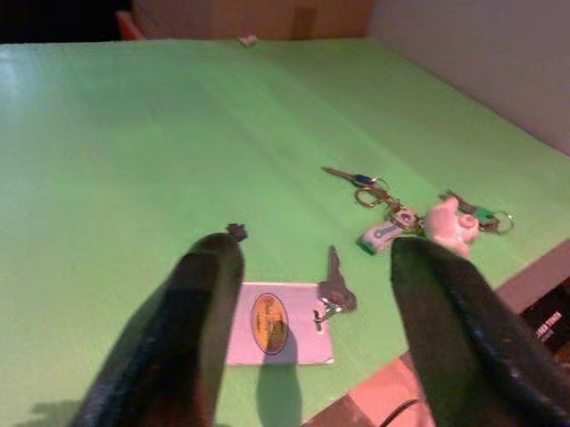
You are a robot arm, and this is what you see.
distance from camera to the point at (8, 151): 10.8 in
lens-to-white card tag at (280, 323) distance: 8.1 in
the point at (79, 369)–the point at (389, 234) distance: 8.2 in
camera-nearest of the point at (286, 383) and the blue-headed key at (360, 180): The point at (286, 383)
the point at (389, 234) camera distance: 10.5 in
the point at (220, 116) distance to camera: 14.3 in
the point at (60, 274) depth: 8.2 in
